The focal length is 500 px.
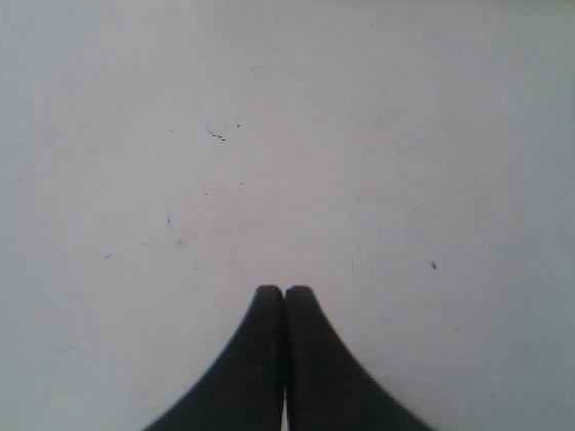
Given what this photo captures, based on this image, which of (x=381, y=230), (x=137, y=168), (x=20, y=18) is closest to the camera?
(x=381, y=230)

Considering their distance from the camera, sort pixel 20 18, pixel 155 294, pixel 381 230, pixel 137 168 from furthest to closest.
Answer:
pixel 20 18
pixel 137 168
pixel 381 230
pixel 155 294

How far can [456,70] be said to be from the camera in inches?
14.40

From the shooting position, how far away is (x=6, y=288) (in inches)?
9.45

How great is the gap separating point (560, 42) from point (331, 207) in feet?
0.843

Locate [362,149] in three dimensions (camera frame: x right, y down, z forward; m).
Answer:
(0.047, -0.041, 0.309)

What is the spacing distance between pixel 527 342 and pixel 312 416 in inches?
7.76

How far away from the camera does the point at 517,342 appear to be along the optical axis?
233 millimetres

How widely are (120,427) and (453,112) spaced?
26.9 cm

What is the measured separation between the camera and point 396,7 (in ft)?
1.383

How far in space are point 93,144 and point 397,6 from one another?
278 mm

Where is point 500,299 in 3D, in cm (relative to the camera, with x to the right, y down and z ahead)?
(10.2, 4.0, 24.7)

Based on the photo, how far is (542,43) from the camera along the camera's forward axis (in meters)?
0.392

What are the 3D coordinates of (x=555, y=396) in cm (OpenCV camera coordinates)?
(11.2, 7.6, 21.9)

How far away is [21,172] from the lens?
0.287 meters

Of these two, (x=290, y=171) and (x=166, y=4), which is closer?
(x=290, y=171)

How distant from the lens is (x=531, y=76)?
1.195 feet

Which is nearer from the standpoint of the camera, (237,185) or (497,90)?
(237,185)

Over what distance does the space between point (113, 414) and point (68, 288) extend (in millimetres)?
67

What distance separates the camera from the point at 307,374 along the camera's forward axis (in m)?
0.081

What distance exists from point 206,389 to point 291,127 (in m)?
0.259

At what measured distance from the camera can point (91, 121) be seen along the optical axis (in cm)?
31.7

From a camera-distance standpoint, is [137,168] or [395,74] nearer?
[137,168]
